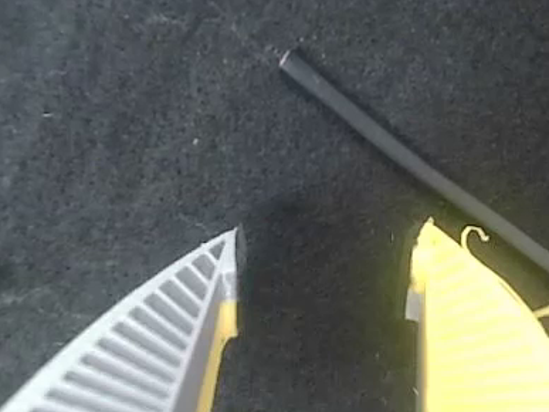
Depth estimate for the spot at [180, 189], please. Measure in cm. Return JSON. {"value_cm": 13.1}
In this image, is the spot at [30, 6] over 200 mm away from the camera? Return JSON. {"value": false}
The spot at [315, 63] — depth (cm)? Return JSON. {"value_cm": 12.6}
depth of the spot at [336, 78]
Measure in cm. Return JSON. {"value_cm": 12.7}
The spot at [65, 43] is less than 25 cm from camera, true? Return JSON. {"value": true}
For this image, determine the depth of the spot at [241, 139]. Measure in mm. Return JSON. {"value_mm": 129}
